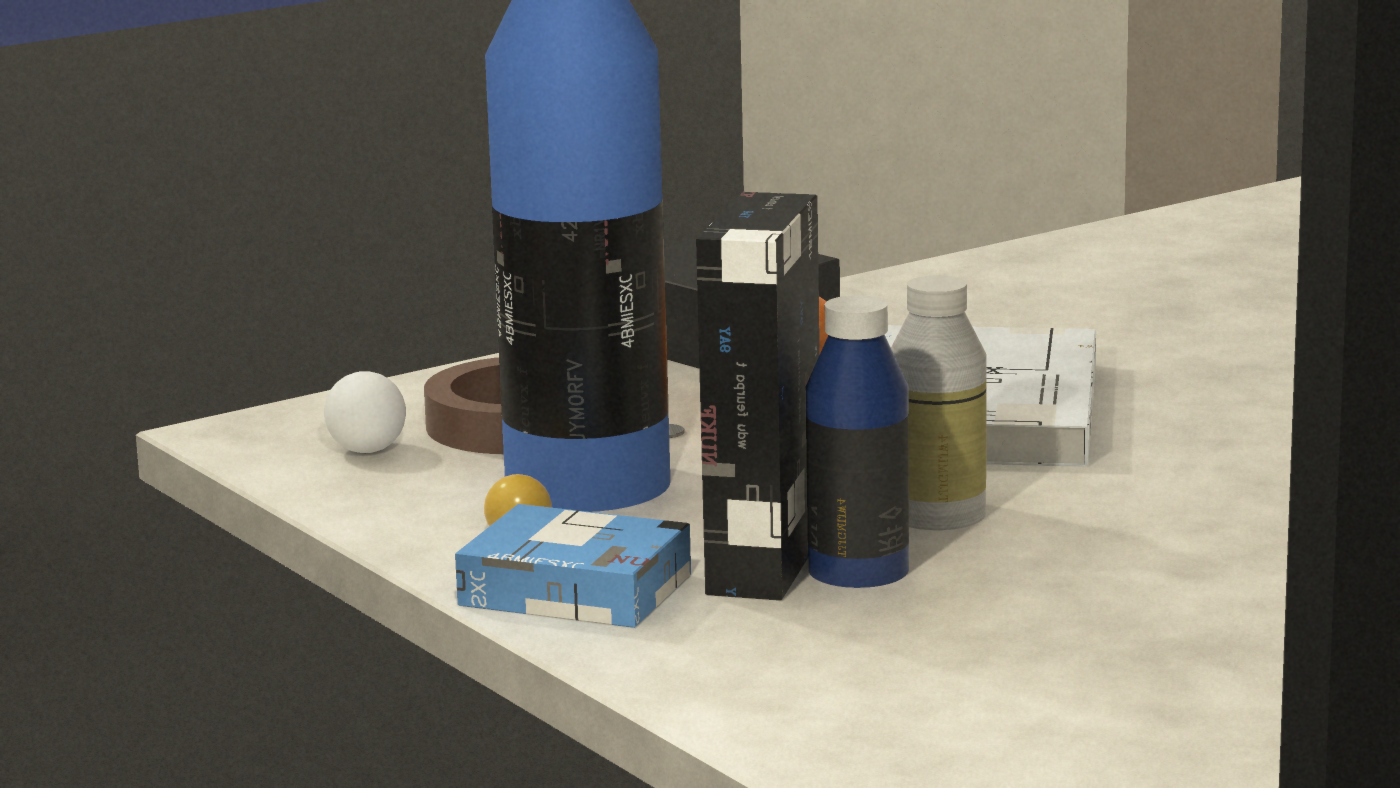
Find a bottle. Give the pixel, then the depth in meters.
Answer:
[857,451], 1.452 meters

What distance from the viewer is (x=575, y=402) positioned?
5.138 feet

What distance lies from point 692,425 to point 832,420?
0.894 ft

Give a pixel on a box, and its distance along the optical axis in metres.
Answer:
[756,389], 1.429 metres

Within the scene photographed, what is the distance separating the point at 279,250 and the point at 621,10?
3.15m

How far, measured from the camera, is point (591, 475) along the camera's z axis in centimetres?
157.8

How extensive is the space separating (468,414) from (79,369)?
8.170 feet

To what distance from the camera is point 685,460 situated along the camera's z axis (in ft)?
5.44

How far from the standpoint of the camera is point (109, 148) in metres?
5.30

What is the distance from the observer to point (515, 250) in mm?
1554

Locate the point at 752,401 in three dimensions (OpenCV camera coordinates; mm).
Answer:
(25, 4, 1432)

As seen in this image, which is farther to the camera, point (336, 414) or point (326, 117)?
point (326, 117)

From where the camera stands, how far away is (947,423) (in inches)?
60.17

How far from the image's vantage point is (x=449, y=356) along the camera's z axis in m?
4.08

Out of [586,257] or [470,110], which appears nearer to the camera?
[586,257]

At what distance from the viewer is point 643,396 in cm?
157.9

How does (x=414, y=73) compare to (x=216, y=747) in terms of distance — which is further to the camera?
(x=414, y=73)

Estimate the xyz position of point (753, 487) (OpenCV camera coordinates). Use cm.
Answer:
(2.5, 4.4, 144.5)

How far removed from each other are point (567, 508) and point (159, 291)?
9.617ft
